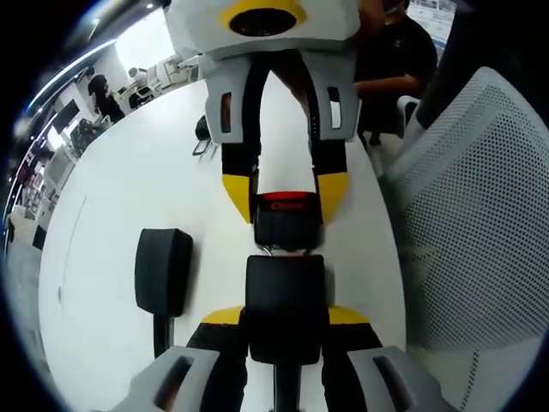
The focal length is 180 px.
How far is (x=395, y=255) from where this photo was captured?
0.14 meters

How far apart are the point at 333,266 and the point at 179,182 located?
0.19 meters

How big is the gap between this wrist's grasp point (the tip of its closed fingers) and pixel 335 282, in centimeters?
4.2

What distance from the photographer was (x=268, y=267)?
0.11 m

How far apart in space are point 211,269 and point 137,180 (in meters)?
0.20

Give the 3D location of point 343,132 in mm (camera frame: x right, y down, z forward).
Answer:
(38, -53, 100)

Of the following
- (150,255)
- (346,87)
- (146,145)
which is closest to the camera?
(346,87)

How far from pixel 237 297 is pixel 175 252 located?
6.1 cm

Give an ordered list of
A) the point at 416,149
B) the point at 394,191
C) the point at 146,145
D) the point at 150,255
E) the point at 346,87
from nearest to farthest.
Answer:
1. the point at 346,87
2. the point at 150,255
3. the point at 416,149
4. the point at 394,191
5. the point at 146,145

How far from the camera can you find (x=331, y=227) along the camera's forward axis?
0.15 m

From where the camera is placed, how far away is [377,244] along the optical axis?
14.3 centimetres

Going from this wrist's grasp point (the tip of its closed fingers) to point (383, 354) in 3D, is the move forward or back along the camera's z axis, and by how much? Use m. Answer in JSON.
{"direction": "back", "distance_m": 0.069}

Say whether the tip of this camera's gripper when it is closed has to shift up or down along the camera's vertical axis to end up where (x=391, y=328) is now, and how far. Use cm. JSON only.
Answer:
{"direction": "down", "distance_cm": 3.1}

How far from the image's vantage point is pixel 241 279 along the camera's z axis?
138 millimetres

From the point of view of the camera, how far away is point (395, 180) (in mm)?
177

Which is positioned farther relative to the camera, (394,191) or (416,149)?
(394,191)

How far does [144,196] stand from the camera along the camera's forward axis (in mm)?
188

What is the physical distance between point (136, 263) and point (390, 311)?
216 millimetres

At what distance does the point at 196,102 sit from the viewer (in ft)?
1.02

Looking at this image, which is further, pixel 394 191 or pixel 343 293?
pixel 394 191

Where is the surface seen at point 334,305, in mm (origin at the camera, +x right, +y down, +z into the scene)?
(39, 66, 124)

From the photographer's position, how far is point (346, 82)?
80 mm

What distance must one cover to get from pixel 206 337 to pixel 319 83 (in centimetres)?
14.4

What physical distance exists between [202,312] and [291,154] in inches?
7.20

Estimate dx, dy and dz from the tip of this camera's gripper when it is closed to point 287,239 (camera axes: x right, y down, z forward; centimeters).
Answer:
(0.0, -4.3, 1.5)

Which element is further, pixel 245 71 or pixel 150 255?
pixel 150 255

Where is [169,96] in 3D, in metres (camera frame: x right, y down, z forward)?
(-0.360, -0.387, 0.399)
